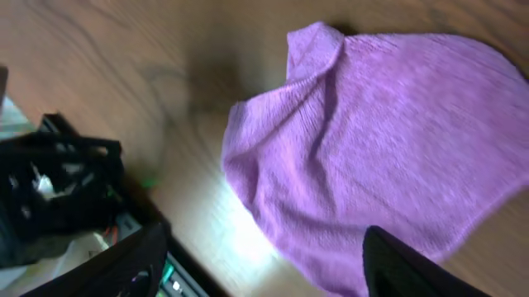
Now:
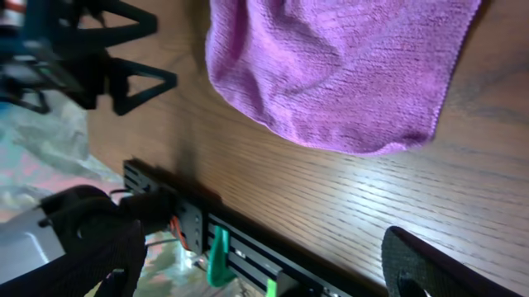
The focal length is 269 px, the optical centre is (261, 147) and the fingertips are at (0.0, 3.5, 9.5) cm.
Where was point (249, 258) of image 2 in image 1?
[184, 293]
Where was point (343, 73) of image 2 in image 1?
[332, 229]
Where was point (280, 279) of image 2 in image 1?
out of view
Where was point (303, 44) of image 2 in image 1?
[317, 189]
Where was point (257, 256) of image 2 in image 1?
[191, 292]
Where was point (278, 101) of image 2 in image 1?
[271, 209]
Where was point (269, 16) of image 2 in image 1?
[305, 159]
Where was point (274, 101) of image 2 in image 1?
[267, 206]
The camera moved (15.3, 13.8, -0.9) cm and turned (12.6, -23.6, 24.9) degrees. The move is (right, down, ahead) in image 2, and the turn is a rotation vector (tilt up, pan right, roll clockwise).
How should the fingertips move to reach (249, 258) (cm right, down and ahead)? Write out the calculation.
Match in image 1: (184, 293)
Lens distortion: small
Without the rotation = (184, 293) rotated by (-12.6, 23.6, -24.9) degrees = (387, 382)
Parallax in x = 387 − 249 = 138 px
Pixels from centre = 387 − 261 = 126 px
Depth = (focal length × move right − pixels from centre × move ahead) / parallax = (269 × 15.3 − 126 × (-0.9)) / 138 = (4115.7 − (-113.4)) / 138 = 4229.1 / 138 = 30.6 cm
Right of the camera ≈ -1.5 cm
Down from the camera ≈ 12.8 cm
From the fingertips = (right, down, depth) − fingertips = (-1.5, 12.8, 30.6) − (0.0, 3.5, 9.5) = (-1.5, 9.3, 21.1) cm
Between the fingers? no
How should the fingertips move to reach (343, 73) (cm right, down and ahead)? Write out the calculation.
Match in image 1: (332, 229)
Lens distortion: small
Without the rotation = (332, 229) rotated by (-12.6, 23.6, -24.9) degrees = (546, 248)
Parallax in x = 546 − 343 = 203 px
Pixels from centre = 546 − 261 = 285 px
Depth = (focal length × move right − pixels from centre × move ahead) / parallax = (269 × 15.3 − 285 × (-0.9)) / 203 = (4115.7 − (-256.5)) / 203 = 4372.2 / 203 = 21.5 cm
Right of the camera = (x − centre x) × depth / focal length = (343 − 261) × 21.5 / 269 = 6.6 cm
Down from the camera = (y − centre y) × depth / focal length = (73 − 147) × 21.5 / 269 = -5.9 cm
From the fingertips = (right, down, depth) − fingertips = (6.6, -5.9, 21.5) − (0.0, 3.5, 9.5) = (6.6, -9.4, 12.0) cm
Between the fingers? no
